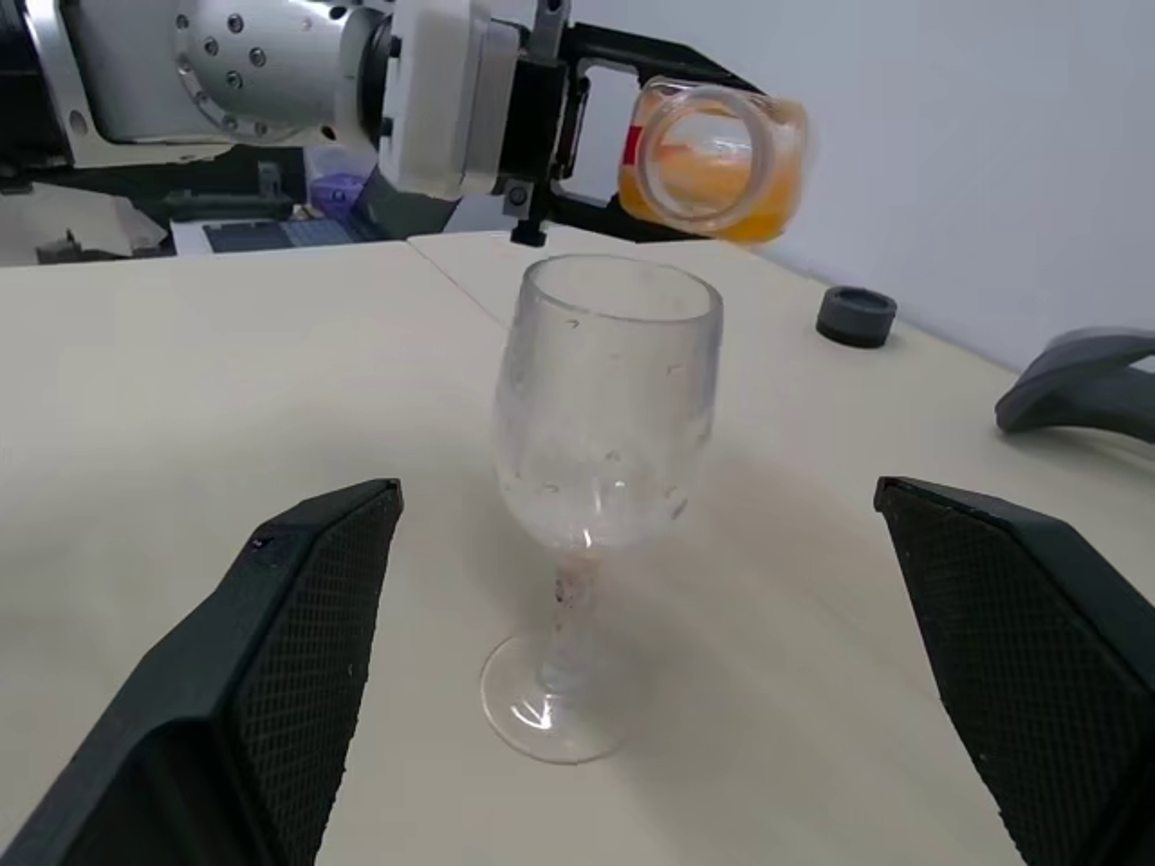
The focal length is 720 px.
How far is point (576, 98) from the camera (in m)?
0.23
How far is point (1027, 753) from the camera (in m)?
0.07
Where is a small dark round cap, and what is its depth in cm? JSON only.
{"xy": [858, 316], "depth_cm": 60.2}
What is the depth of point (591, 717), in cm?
27.2
